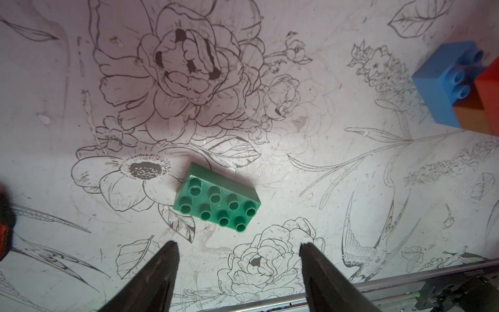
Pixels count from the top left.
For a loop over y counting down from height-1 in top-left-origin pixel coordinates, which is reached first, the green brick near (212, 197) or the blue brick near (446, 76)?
The green brick

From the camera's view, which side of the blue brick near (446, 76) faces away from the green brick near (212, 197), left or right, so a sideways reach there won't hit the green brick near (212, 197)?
Right

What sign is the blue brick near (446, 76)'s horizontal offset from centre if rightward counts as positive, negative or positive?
Positive

